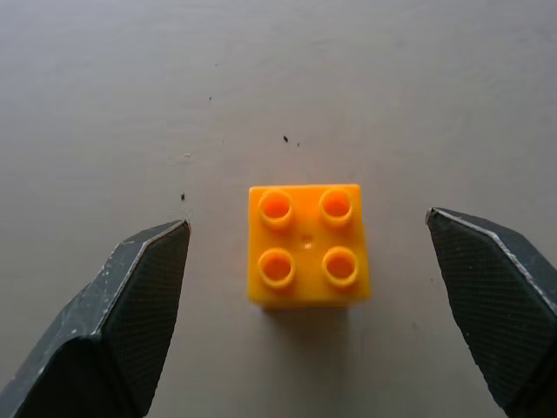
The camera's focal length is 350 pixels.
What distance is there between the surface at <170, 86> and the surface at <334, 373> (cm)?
13.4 cm
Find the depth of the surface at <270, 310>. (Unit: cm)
11.4 cm
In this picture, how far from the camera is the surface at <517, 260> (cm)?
6.6 cm
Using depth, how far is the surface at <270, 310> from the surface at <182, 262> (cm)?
3.5 cm
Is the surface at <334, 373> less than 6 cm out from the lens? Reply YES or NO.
NO
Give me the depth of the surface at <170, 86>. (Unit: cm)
15.4 cm
